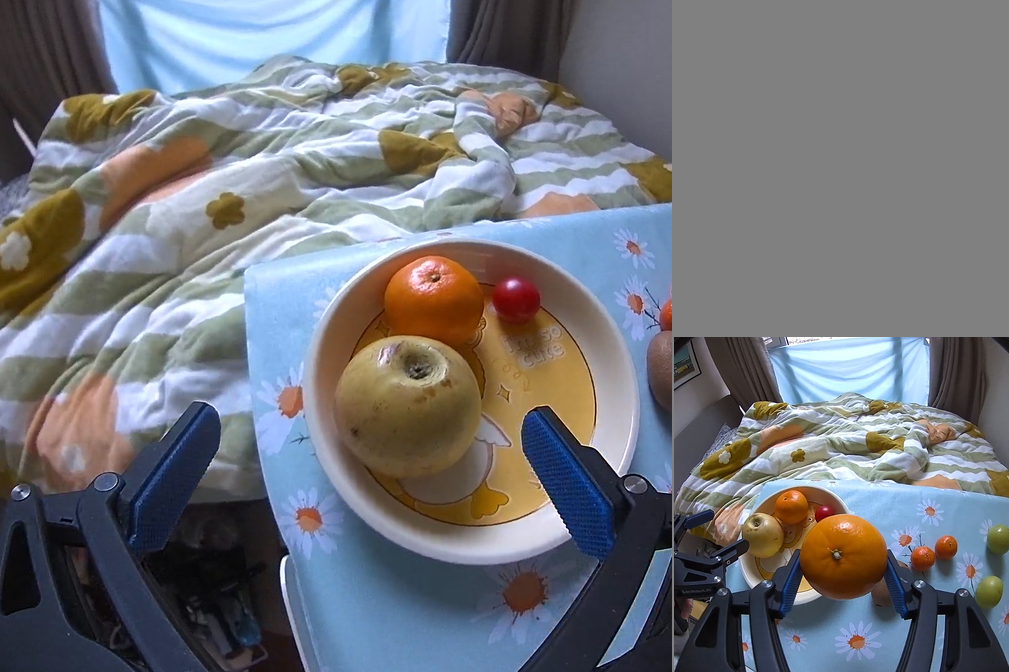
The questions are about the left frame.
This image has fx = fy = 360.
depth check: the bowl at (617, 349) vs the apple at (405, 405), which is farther bowl
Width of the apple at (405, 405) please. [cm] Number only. 6.8
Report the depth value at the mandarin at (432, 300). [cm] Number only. 19.3
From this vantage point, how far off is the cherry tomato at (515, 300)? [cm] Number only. 21.9
